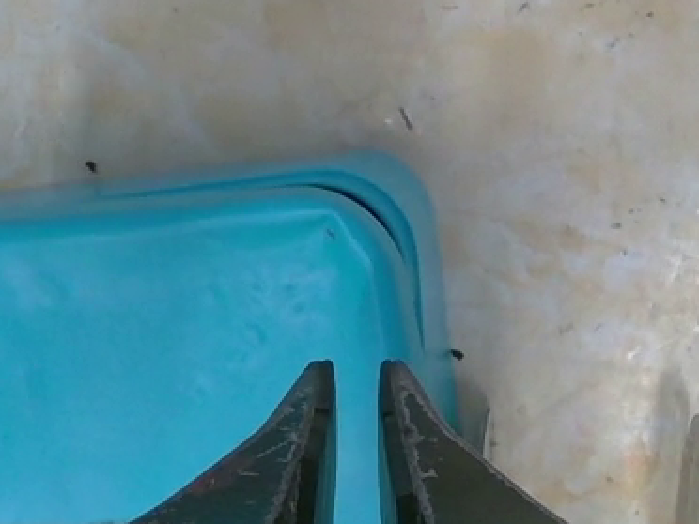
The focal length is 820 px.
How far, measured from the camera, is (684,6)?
0.212 metres

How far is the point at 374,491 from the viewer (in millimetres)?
182

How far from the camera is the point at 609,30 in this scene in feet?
0.712

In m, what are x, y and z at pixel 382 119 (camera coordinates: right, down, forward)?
(0.010, -0.041, 0.234)

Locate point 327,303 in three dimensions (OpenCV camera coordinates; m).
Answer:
(-0.004, 0.009, 0.173)

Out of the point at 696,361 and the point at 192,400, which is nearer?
the point at 192,400

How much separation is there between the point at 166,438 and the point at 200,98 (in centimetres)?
10.2

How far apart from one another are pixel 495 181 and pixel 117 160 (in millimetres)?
114

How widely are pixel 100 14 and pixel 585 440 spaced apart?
0.193 meters

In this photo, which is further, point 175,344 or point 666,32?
point 666,32

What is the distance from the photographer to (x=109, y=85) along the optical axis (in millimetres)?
246

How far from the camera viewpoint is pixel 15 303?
0.626 ft

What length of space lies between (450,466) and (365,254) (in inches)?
3.14

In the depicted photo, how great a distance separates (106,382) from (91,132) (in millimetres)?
92

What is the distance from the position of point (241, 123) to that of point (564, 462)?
0.142m

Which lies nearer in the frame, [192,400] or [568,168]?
[192,400]

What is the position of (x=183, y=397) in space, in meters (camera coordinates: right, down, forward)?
(-0.038, 0.031, 0.188)

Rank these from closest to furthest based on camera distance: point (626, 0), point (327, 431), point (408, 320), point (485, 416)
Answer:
point (327, 431) < point (408, 320) < point (626, 0) < point (485, 416)

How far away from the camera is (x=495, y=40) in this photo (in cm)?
22.3

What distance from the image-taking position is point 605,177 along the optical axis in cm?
22.6

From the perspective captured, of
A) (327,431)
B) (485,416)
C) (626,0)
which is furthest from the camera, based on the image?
(485,416)

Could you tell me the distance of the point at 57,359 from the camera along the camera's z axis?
19.3 centimetres

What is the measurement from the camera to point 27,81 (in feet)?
0.822
